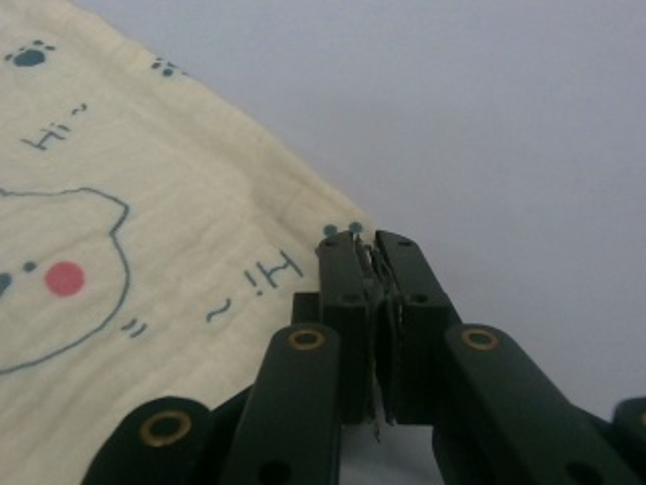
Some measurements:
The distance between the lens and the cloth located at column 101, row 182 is 12 centimetres.
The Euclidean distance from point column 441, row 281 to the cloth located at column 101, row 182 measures 9 centimetres.
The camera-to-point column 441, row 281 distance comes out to 11 centimetres.
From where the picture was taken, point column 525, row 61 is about 15 centimetres away.
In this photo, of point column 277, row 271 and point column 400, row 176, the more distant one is point column 400, row 176.
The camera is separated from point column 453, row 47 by 15 centimetres.
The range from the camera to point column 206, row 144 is 13 centimetres.
